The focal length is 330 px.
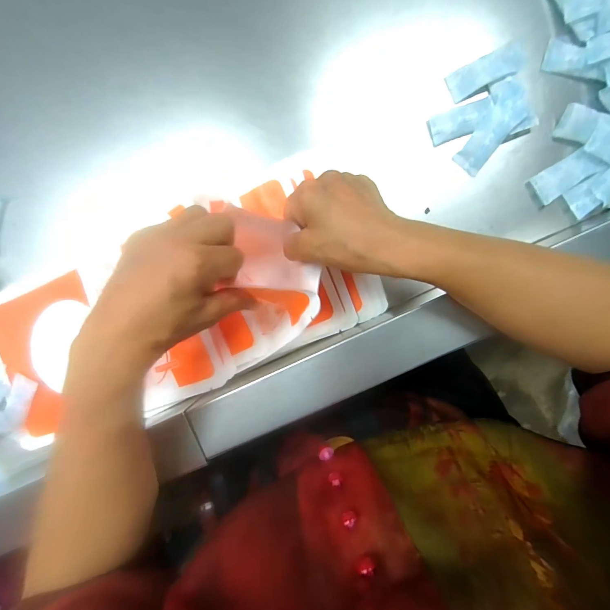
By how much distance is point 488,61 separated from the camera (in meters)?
0.303

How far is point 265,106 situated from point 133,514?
2.807ft

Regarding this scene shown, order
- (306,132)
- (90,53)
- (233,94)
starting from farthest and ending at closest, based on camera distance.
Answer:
(306,132) → (233,94) → (90,53)

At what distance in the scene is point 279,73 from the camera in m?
0.788

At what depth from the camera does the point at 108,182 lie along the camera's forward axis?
2.225 feet

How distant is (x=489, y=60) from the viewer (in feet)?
0.992

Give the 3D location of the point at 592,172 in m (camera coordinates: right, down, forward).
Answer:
(0.265, -0.121, 0.296)

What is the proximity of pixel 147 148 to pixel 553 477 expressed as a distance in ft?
2.727

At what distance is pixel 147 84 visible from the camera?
66.4cm

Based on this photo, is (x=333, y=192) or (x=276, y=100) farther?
(x=276, y=100)

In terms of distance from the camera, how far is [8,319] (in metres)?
0.360

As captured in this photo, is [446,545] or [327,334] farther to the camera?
[327,334]

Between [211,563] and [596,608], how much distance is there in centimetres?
20.7

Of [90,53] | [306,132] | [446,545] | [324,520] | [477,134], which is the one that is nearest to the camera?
[446,545]

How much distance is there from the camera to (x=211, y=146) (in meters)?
0.792

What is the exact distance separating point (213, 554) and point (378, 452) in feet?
0.431

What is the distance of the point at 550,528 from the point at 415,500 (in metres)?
0.069

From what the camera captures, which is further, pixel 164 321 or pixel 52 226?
pixel 52 226

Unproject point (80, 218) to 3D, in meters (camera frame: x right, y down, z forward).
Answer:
(-0.437, -0.168, 0.654)

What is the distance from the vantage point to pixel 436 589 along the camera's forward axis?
15.4cm

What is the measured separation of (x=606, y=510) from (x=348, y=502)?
0.137 m

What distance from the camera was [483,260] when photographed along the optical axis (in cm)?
20.9

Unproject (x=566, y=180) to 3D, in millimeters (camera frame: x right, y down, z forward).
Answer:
(248, -118, 305)
